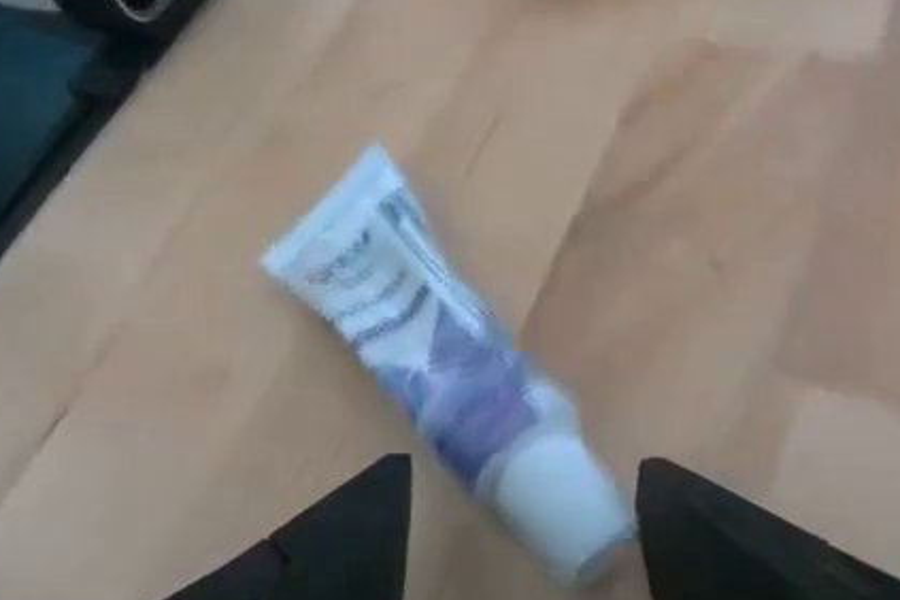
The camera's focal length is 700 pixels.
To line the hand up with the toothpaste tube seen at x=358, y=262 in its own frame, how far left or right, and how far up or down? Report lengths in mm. left 33 mm, then up 27 mm
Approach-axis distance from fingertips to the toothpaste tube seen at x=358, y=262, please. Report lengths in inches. 1.5 in
